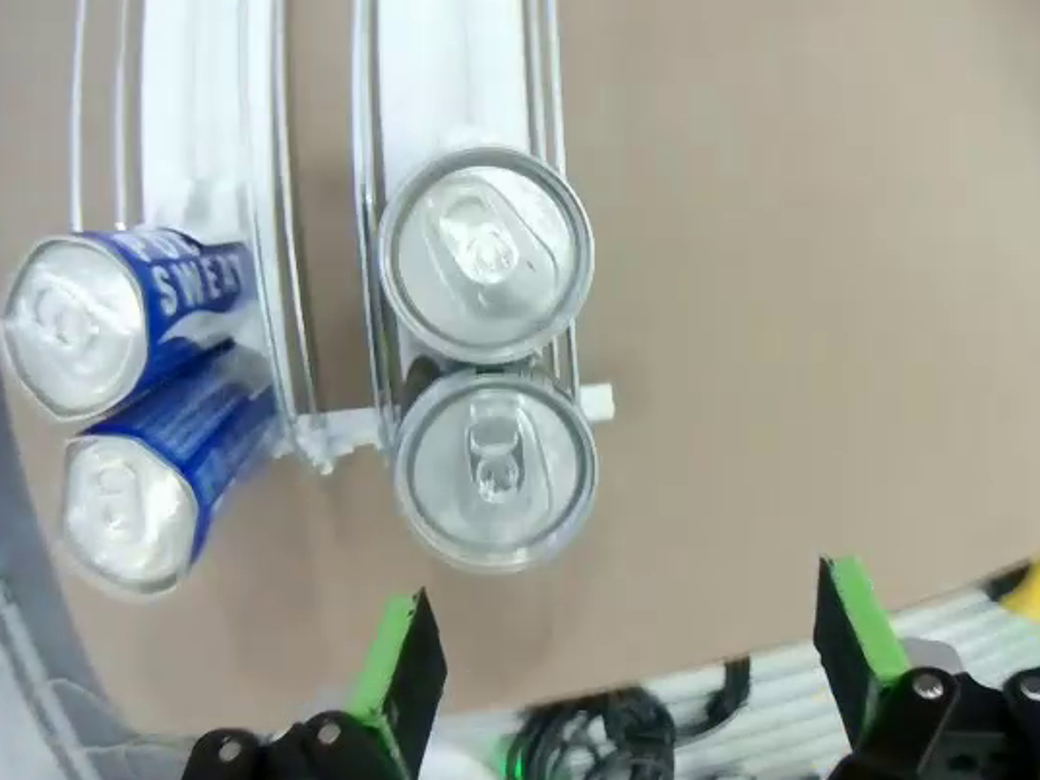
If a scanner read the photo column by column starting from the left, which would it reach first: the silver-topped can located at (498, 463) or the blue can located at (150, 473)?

The blue can

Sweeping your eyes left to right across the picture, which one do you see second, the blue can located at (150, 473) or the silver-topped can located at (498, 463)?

The silver-topped can

